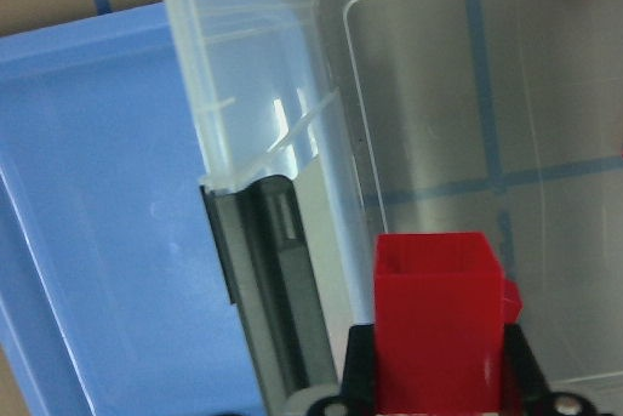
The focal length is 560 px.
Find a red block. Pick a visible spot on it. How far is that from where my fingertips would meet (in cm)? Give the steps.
Where the fingertips would meet: at (434, 358), depth ≈ 16.0 cm
Red block: at (436, 318), depth ≈ 13.7 cm
Ahead = object depth − fingertip depth = 13.7 − 16.0 = -2.3 cm
Right of the fingertips ≈ -0.1 cm
Down from the fingertips ≈ -1.8 cm
Distance = √(ahead² + right² + down²) = √((-2.3)² + (-0.1)² + (-1.8)²) = 2.9 cm
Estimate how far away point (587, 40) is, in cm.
35.5
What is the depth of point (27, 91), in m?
0.376
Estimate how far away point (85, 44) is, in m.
0.342
